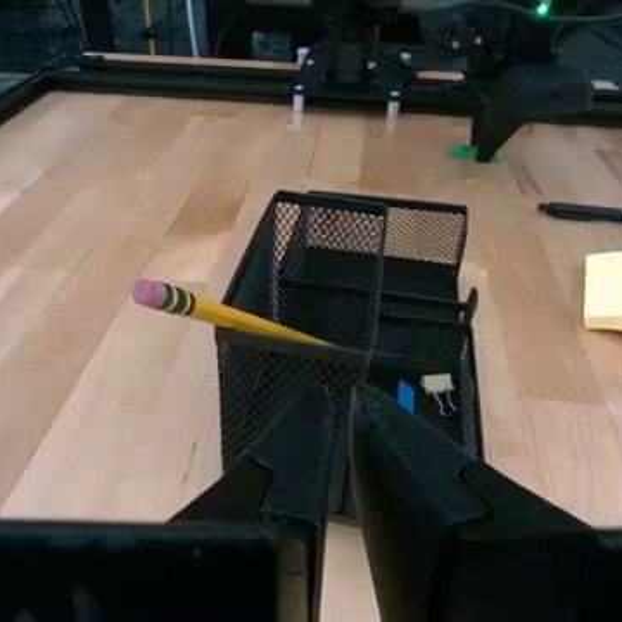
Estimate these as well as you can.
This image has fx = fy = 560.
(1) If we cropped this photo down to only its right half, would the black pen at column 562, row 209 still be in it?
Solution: yes
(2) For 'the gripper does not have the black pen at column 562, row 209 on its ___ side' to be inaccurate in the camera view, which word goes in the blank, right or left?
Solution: right
